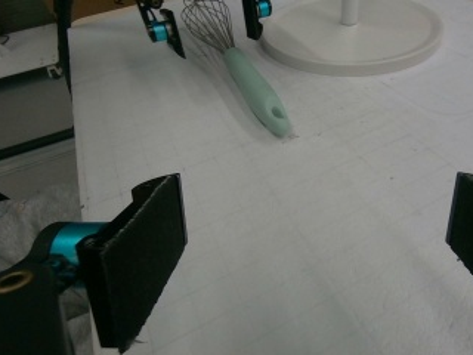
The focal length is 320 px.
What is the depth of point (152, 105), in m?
0.307
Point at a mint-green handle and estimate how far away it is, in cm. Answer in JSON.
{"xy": [263, 101], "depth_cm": 26.2}
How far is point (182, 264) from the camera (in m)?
0.187
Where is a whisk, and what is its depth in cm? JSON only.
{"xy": [204, 17], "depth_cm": 45.5}
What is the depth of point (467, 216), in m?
0.088
